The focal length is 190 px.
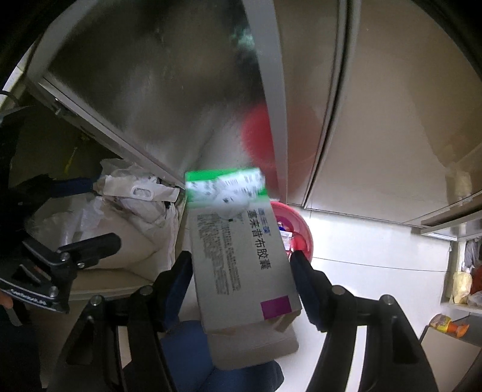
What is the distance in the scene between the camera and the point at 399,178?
0.22 metres

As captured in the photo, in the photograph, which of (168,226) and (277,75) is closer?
(277,75)

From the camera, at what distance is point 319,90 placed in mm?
132

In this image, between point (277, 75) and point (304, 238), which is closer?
point (277, 75)

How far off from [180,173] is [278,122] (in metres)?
0.33

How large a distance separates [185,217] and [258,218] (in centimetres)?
58.1

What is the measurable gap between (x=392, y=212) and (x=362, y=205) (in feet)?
0.39

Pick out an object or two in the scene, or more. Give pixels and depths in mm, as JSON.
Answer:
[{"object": "bin", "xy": [301, 232], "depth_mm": 395}]

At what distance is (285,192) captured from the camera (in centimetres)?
43.1

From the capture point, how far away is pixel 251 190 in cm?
11.0

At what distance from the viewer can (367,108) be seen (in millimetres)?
128

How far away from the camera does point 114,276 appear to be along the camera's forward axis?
398 millimetres

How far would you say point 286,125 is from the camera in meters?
0.19

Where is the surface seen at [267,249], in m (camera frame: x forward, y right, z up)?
(0.098, 0.013, -0.024)

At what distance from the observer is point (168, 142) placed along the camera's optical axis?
29.3 cm

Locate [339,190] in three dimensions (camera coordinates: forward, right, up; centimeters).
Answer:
(35.2, 20.6, 3.3)

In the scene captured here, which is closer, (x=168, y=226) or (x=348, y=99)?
(x=348, y=99)

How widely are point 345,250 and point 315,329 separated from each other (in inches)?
11.18
